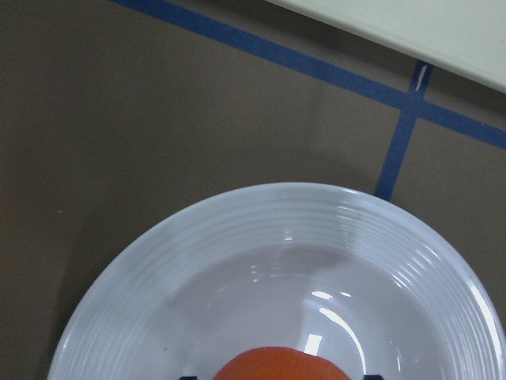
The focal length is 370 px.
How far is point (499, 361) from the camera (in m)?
0.18
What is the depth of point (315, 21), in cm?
19.9
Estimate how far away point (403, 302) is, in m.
0.18
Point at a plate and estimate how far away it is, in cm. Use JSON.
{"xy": [324, 271], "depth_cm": 18.1}
